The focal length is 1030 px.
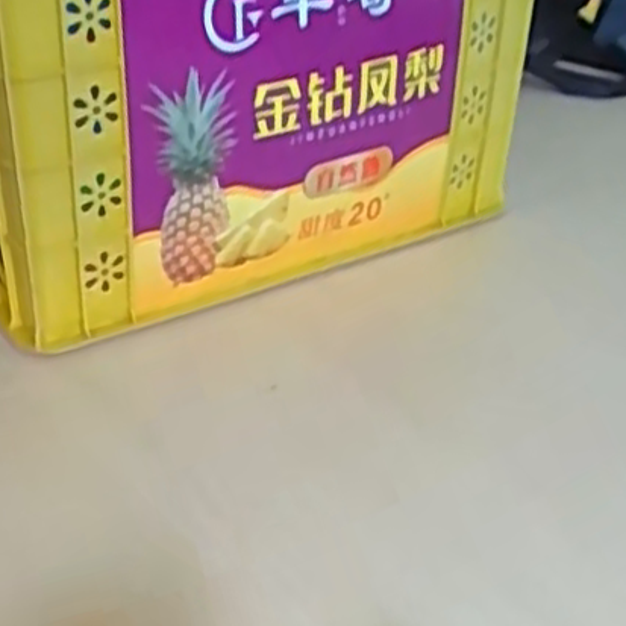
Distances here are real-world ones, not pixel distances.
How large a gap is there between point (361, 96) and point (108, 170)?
0.722ft

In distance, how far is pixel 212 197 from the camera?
73.2cm

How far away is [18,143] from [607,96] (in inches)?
35.12

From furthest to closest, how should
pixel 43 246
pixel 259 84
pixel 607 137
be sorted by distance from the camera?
pixel 607 137 → pixel 259 84 → pixel 43 246

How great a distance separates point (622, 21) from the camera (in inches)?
56.72

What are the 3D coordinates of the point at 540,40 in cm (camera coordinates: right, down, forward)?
(29.8, -35.9, 137.2)

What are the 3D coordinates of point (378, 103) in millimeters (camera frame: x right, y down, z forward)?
(51, -164, 805)

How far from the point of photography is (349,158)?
2.641 ft

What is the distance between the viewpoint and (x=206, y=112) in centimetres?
69.7

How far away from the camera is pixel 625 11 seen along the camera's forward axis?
1.441m

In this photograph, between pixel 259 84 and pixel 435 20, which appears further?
pixel 435 20

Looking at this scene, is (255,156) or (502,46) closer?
(255,156)

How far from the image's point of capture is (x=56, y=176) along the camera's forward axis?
2.010ft

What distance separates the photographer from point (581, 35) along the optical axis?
1465mm

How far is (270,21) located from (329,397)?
0.263m

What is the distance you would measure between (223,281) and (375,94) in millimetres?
186

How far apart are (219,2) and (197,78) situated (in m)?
0.051

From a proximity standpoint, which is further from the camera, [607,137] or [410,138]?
[607,137]

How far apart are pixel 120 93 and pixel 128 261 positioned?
12.4cm

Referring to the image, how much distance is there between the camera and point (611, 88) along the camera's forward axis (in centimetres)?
130.3

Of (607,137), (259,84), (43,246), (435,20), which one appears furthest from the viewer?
(607,137)

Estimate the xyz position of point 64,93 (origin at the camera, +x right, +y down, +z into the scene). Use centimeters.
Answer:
(-15.4, -13.7, 62.5)

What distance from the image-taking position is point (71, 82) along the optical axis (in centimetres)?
62.8
